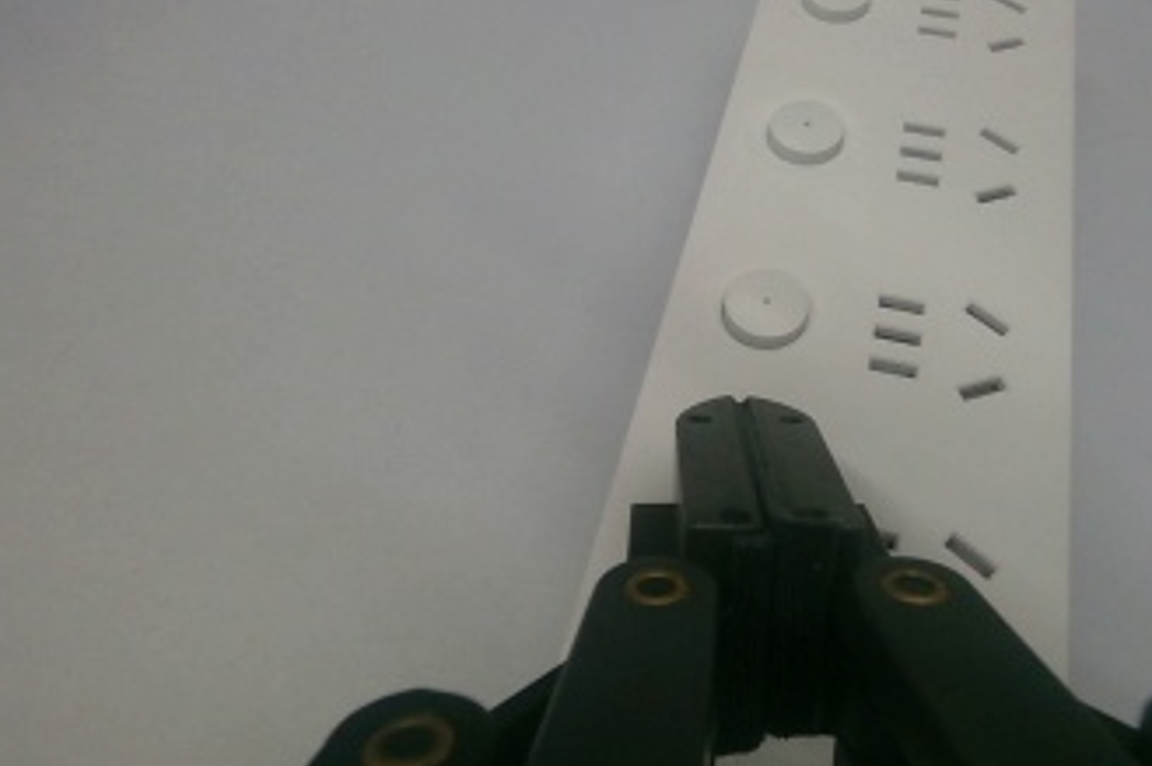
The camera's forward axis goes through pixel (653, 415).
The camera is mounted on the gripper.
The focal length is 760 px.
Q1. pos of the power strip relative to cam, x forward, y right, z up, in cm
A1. (13.4, 3.8, 1.9)

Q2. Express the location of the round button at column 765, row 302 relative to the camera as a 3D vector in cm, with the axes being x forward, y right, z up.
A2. (13.3, 1.9, 2.0)

